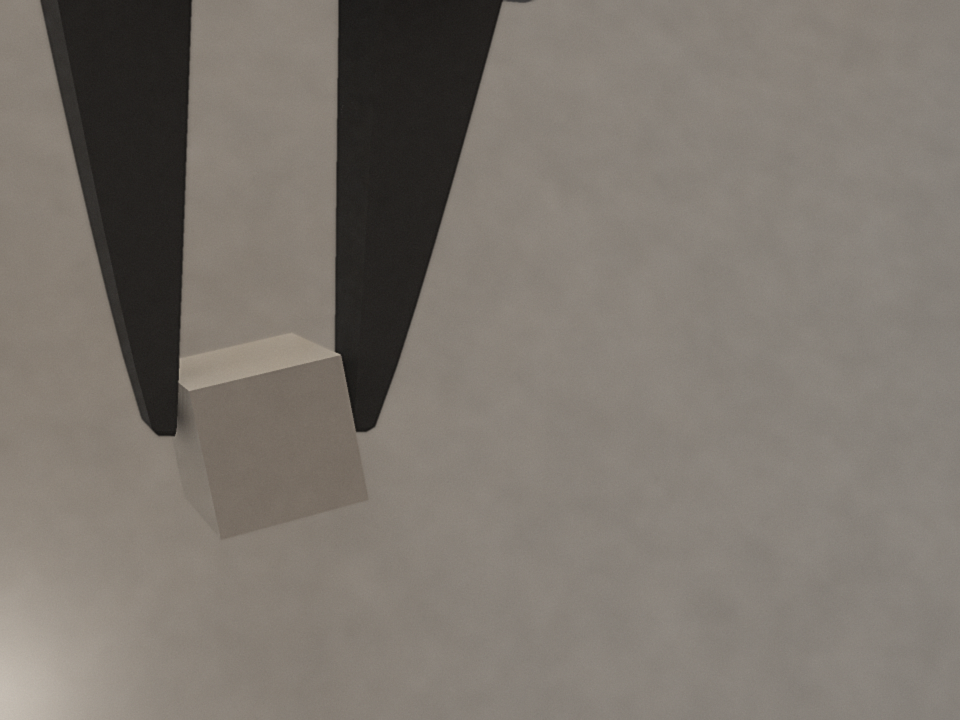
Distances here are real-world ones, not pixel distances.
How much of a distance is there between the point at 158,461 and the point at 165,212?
1029mm

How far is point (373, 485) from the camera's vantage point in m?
1.269

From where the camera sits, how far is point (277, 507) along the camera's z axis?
23.9 cm

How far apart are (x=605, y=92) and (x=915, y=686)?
2.217ft

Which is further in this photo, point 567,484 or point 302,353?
point 567,484

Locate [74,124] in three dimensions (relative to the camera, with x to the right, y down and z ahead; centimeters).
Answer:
(-6.3, -3.6, 23.6)

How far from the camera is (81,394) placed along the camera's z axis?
1.251m

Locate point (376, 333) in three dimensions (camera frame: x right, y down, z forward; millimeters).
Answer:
(-17, -4, 250)

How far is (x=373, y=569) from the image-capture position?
1.227 m

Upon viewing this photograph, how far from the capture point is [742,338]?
1451mm

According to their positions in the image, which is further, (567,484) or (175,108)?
(567,484)

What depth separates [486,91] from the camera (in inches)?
61.05

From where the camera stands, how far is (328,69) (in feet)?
4.973

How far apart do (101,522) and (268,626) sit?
0.509 ft

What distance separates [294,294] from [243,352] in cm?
110.8

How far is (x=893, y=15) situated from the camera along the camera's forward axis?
177.4cm

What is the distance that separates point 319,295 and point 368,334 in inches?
44.15

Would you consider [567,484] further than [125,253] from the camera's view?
Yes

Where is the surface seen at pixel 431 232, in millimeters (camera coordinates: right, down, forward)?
(-8, -21, 249)

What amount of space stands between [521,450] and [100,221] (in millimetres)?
1099

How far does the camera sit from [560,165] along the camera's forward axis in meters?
1.519
